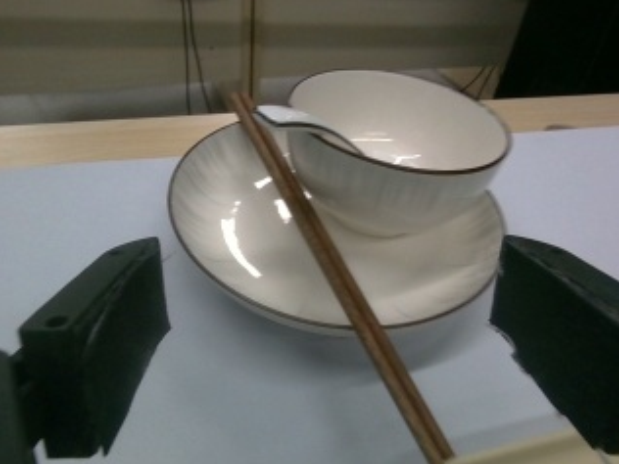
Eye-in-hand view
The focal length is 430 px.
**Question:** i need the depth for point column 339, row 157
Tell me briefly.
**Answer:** About 19.0 centimeters from the camera.

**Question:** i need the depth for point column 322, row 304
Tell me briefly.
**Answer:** About 20.4 centimeters from the camera.

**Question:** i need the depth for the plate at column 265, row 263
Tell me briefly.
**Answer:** About 22.0 centimeters from the camera.

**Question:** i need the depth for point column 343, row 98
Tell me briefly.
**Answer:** About 25.6 centimeters from the camera.

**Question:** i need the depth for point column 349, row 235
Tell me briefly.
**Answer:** About 24.4 centimeters from the camera.

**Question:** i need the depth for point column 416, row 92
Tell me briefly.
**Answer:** About 26.2 centimeters from the camera.

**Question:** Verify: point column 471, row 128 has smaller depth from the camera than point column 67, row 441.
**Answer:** No.

